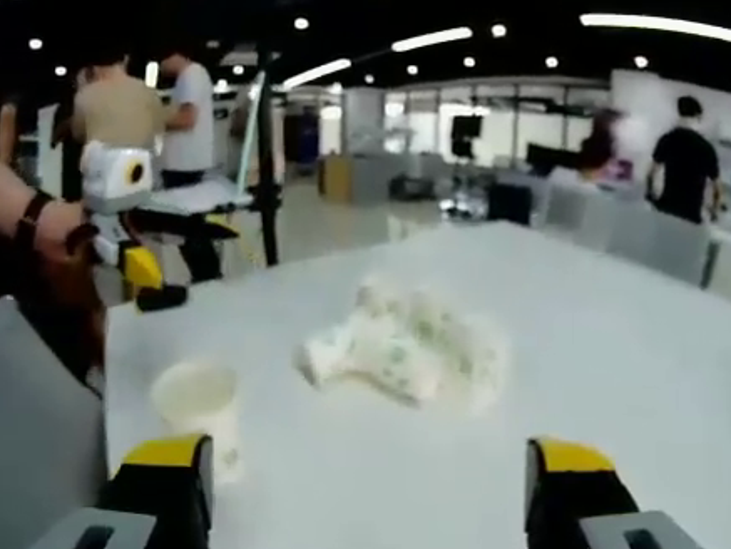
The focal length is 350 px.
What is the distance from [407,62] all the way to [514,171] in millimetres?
2481

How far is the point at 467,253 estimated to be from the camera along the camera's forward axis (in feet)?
2.729

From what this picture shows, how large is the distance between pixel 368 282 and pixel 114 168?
1.071 feet

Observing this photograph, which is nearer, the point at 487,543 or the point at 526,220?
the point at 487,543

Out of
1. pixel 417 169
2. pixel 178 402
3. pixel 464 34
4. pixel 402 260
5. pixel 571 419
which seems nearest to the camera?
pixel 178 402

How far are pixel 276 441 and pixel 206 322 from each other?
269mm

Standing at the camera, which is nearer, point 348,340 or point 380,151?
point 348,340

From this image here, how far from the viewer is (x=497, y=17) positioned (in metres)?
3.228

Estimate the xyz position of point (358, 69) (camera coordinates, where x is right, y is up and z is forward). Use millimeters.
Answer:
(-107, 3312, 5042)

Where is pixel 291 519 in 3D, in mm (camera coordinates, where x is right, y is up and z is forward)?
(-56, -185, 218)

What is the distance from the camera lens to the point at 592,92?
3873mm

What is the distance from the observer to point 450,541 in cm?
20.0

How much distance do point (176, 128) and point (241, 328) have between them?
162.5cm

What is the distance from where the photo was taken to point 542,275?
0.710 metres

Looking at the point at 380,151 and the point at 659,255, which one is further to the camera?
the point at 380,151

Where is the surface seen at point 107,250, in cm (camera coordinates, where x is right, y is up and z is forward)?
(-23.7, 2.4, 26.3)

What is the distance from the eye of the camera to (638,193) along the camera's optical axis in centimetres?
226.7

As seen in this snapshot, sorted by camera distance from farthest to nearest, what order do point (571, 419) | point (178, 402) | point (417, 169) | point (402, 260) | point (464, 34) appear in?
1. point (417, 169)
2. point (464, 34)
3. point (402, 260)
4. point (571, 419)
5. point (178, 402)

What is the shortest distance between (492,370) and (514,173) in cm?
454.4

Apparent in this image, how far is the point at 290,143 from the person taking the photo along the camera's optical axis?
5.400m

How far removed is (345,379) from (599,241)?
3.190 feet

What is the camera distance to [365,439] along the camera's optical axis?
11.96 inches

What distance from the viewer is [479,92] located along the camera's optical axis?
4.818m
